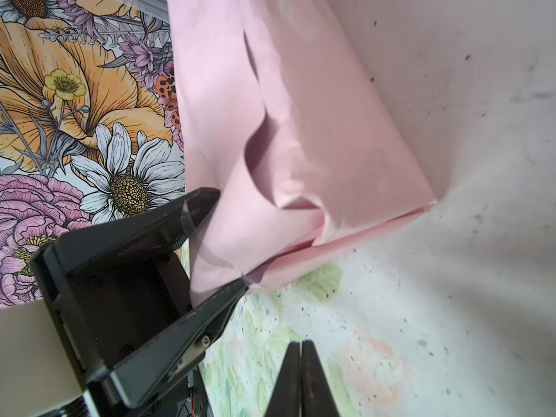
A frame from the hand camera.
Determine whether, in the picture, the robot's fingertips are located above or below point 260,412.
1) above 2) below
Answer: 1
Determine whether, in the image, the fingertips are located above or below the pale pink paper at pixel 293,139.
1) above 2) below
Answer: 2
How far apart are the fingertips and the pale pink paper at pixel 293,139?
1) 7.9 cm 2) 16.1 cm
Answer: 1
